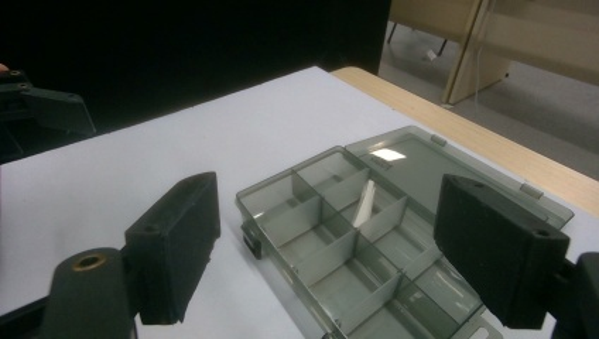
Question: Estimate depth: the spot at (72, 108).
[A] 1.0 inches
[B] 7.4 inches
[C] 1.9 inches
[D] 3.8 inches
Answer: [B]

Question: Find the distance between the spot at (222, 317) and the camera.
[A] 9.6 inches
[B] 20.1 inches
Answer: [A]

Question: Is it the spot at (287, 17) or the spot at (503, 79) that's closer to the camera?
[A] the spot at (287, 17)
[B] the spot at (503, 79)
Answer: [A]

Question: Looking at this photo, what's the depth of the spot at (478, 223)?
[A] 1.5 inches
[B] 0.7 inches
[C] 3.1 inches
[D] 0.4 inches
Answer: [C]

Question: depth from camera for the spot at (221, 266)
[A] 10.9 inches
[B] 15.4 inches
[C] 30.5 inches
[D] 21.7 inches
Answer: [A]

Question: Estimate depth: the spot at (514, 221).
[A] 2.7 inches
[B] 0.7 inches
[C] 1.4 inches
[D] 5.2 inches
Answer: [A]

